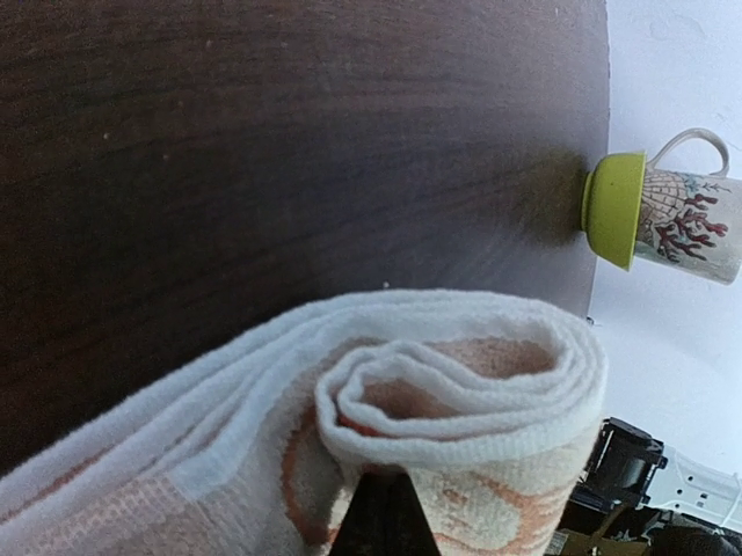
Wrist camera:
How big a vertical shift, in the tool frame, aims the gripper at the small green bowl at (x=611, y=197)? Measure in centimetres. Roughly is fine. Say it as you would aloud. up four centimetres
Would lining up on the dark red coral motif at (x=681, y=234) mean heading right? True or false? true
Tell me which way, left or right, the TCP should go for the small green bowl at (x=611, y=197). right
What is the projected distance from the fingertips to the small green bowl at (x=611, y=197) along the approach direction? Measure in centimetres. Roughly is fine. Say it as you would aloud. twenty-two centimetres
